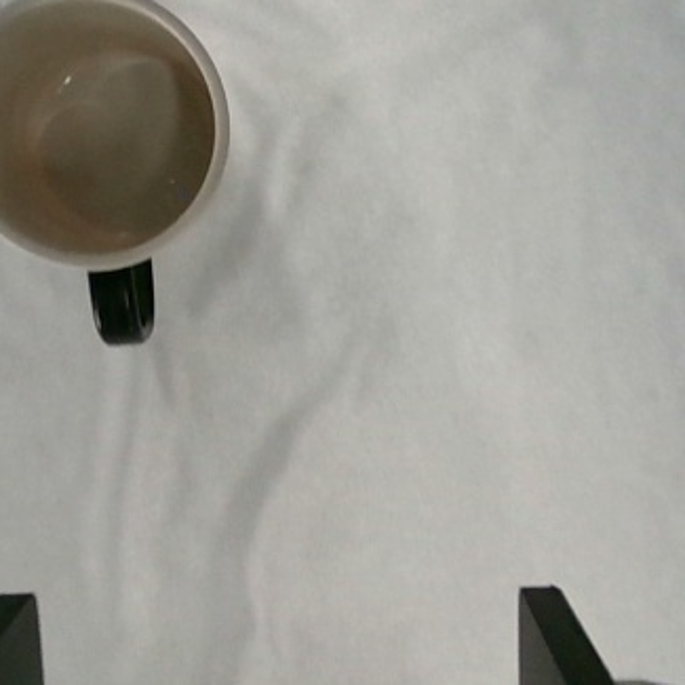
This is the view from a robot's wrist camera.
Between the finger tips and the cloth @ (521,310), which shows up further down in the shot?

The finger tips are further down in the shot.

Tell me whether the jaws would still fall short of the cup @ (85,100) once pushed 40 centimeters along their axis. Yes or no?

no

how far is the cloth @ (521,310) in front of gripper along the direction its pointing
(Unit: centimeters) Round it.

Approx. 22 centimeters.

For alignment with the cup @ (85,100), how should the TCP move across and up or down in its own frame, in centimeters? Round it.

In the end effector's frame, pointing the fingers straight at the cup @ (85,100) calls for a shift of 9 centimeters to the left and 12 centimeters up.

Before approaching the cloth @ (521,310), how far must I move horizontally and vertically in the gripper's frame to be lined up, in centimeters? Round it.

Move 10 centimeters to the right and 3 centimeters up.

